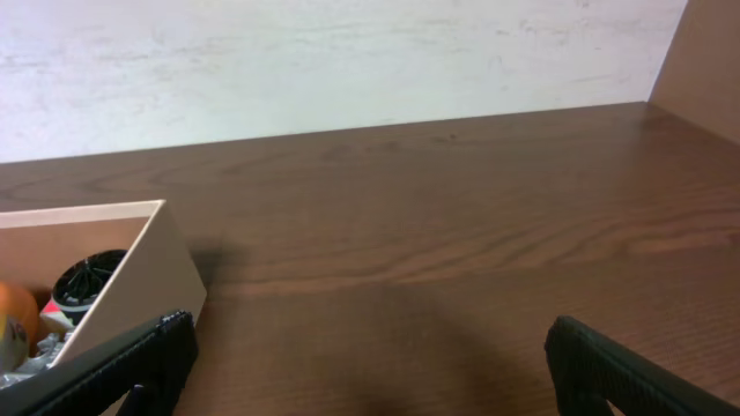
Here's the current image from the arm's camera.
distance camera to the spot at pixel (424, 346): 11.0 inches
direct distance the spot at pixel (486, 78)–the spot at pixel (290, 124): 12.4 inches
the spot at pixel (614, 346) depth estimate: 3.0 inches
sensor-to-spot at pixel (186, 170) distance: 20.8 inches
